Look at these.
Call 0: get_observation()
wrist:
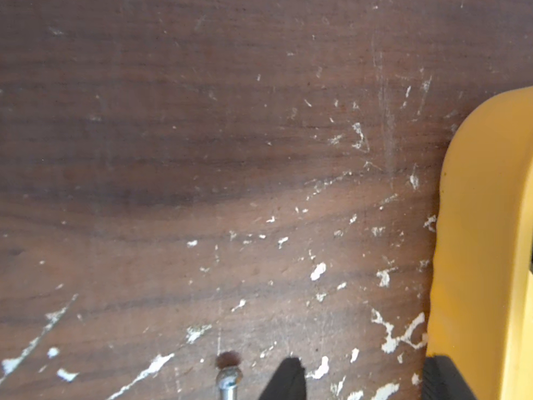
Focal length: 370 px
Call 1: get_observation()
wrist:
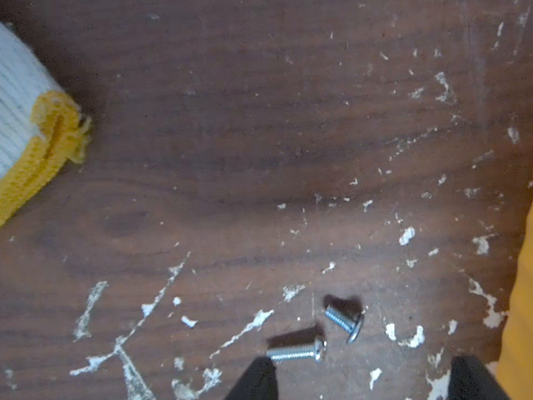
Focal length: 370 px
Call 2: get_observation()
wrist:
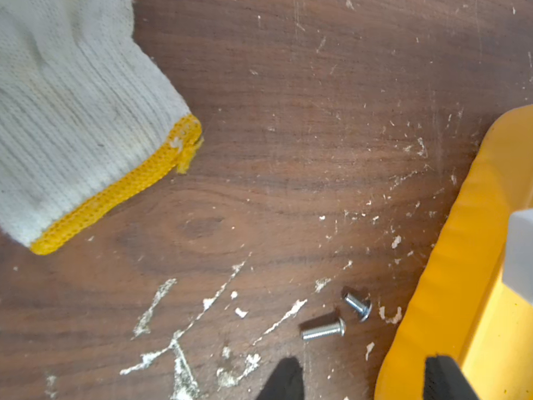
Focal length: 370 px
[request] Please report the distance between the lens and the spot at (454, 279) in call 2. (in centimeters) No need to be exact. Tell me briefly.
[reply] Approximately 18 cm.
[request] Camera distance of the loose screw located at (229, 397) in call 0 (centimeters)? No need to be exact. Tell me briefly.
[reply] Estimated at 16 cm.
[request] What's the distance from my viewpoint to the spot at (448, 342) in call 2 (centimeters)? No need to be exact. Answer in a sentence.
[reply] It's 17 cm away.
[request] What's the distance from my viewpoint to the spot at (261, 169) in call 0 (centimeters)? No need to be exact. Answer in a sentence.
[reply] The spot at (261, 169) in call 0 sits about 15 cm away.
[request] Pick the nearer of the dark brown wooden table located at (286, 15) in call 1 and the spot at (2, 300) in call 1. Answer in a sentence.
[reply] The dark brown wooden table located at (286, 15) in call 1 is nearer.
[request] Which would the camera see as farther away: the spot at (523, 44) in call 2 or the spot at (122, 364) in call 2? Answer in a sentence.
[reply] The spot at (523, 44) in call 2 is deeper.
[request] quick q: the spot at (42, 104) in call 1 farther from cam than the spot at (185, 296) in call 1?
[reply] no
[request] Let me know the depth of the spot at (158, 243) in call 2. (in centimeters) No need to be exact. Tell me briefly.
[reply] Approximately 18 cm.
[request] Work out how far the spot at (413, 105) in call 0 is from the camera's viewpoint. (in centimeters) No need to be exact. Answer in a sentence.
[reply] It's 15 cm away.
